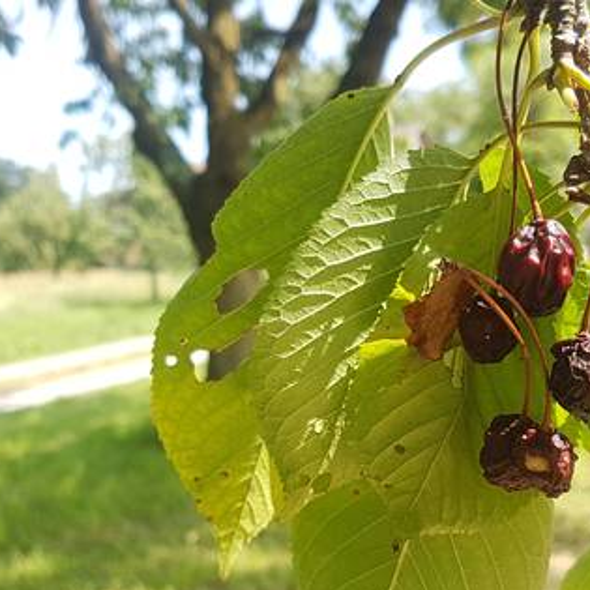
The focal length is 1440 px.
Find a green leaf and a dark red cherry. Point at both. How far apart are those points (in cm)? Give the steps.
Green leaf: pixel (201, 321), depth ≈ 31.6 cm
Dark red cherry: pixel (527, 456), depth ≈ 24.9 cm
Gap across the image ≈ 6.7 cm
Depth gap = 31.6 - 24.9 = 6.7 cm
Distance = sqrt(gap across the image^2 + depth gap^2) = sqrt(6.7^2 + 6.7^2) = 9.5 cm
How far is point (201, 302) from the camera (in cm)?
31.5
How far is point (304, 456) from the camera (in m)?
0.259
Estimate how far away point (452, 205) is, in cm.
26.9
